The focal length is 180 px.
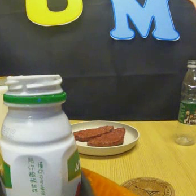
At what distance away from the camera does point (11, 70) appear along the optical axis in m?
0.70

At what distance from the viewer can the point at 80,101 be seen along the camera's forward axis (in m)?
0.74

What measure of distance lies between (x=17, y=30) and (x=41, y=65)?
0.22m

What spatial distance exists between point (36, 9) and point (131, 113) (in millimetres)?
652

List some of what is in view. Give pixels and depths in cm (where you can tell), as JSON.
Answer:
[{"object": "white plate", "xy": [127, 145], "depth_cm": 34.4}, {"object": "clear plastic water bottle", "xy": [190, 105]}, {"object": "white juice bottle", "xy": [38, 164], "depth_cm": 9.0}, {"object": "round brown coaster", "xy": [148, 189], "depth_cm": 22.8}]

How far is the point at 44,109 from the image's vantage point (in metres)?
0.10

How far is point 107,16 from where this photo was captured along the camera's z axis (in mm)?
723

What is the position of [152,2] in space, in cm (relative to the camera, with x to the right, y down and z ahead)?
(29.0, -48.8, 73.0)

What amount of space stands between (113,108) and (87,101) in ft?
0.37

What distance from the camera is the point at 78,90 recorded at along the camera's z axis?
738 mm

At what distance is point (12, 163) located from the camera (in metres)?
0.09

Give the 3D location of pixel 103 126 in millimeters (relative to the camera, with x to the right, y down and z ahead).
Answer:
(16, 80, 455)

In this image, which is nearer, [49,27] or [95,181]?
[95,181]

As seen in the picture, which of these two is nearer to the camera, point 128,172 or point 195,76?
point 128,172

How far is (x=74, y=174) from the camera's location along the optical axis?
106mm

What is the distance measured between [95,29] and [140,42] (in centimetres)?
19.6

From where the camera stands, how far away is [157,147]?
394 millimetres

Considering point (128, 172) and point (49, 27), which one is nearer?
point (128, 172)
